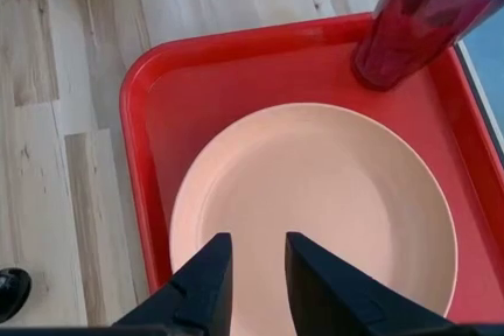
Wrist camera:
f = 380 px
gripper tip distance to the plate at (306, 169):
10.7 in
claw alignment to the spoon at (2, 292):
left: 7.7 in and down: 5.4 in
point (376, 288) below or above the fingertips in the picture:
below
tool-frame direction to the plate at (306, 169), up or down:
down
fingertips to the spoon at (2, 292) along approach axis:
6.4 in
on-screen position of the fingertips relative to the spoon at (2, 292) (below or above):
above
